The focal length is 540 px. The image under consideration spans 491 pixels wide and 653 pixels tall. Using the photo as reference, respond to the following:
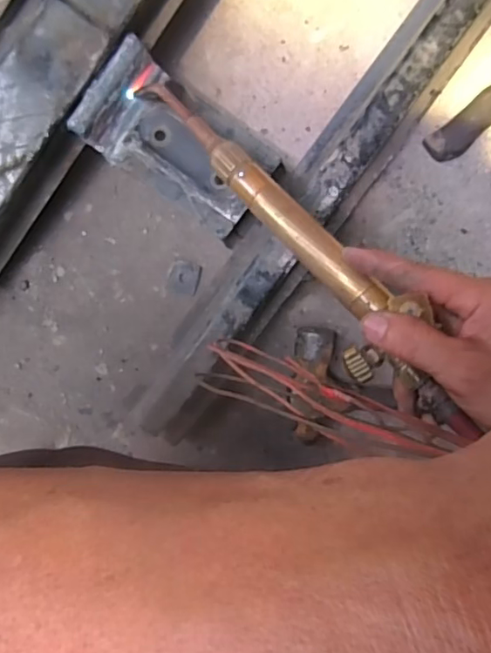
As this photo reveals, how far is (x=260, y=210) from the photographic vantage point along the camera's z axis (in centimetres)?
39.0

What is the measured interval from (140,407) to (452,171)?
41.0cm

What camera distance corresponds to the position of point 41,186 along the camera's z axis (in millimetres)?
488

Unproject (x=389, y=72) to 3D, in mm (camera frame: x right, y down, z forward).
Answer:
(130, -239, 518)

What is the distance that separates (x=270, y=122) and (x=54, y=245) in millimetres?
264

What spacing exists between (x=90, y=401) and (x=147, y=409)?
0.301 ft

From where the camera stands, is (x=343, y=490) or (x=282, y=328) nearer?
(x=343, y=490)

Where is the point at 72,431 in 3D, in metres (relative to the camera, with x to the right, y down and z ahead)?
(-0.188, 0.111, 0.564)

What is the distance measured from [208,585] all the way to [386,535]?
3.5 centimetres

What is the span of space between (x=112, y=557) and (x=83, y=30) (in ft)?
1.51

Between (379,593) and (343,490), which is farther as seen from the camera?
(343,490)

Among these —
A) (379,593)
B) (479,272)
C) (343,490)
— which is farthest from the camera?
(479,272)

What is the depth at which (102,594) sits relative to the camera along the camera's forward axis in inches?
4.29

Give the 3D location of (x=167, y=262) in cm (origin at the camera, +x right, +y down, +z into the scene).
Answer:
(-8.8, -6.9, 56.8)

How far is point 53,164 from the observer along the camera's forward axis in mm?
484

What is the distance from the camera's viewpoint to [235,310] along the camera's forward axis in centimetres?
50.8

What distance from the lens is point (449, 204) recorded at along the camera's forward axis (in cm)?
60.5

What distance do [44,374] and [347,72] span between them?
45.4 cm

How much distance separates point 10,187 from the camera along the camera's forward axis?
45.9cm

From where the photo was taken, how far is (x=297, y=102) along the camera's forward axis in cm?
57.7

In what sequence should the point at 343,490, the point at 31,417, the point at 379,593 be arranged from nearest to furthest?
the point at 379,593
the point at 343,490
the point at 31,417

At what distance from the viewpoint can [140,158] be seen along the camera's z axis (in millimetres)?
484

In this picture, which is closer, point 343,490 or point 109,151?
point 343,490
